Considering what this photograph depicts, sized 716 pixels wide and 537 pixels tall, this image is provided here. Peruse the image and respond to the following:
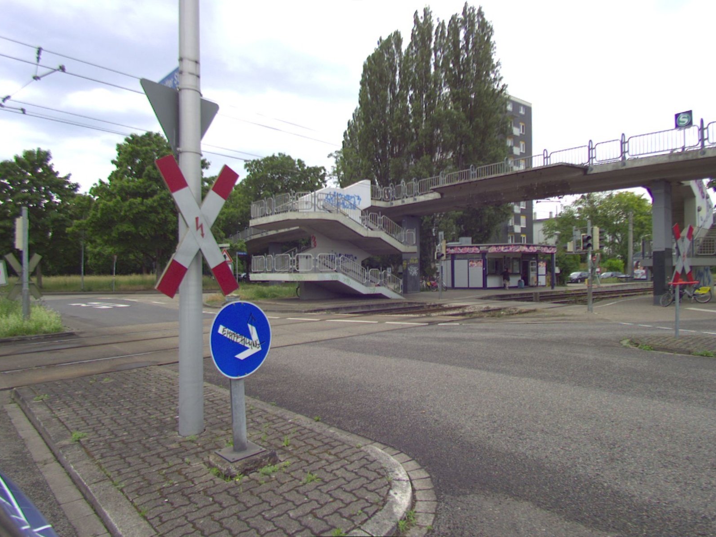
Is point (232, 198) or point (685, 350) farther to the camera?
point (232, 198)

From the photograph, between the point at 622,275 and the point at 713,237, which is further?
the point at 622,275

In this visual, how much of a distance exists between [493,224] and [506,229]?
1238 centimetres

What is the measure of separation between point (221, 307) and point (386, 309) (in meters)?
6.36

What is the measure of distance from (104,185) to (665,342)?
1513 inches

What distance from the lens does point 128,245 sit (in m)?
39.8

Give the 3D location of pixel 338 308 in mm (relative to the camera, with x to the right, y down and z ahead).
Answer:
(-771, 1484, 17313)

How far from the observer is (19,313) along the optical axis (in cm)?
1156

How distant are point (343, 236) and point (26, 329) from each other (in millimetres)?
16602

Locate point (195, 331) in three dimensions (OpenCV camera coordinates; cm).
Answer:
(-378, 142, 1045)

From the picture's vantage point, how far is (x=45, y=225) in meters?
38.4

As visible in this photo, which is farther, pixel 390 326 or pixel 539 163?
pixel 539 163

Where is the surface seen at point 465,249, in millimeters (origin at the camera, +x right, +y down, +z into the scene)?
(7826, -1359, 32335)

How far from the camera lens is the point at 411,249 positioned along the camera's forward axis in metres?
26.4

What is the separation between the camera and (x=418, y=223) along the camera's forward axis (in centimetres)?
2955

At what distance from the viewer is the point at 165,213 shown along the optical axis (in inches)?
1643

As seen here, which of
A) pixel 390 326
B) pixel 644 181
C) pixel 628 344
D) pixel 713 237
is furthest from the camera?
pixel 713 237

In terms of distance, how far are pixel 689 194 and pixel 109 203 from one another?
37.5m

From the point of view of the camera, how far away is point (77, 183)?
1560 inches

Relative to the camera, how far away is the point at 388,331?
401 inches

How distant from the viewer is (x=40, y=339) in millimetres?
9089

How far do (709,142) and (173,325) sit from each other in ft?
62.6

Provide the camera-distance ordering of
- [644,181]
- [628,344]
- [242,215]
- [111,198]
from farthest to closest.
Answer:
[242,215], [111,198], [644,181], [628,344]
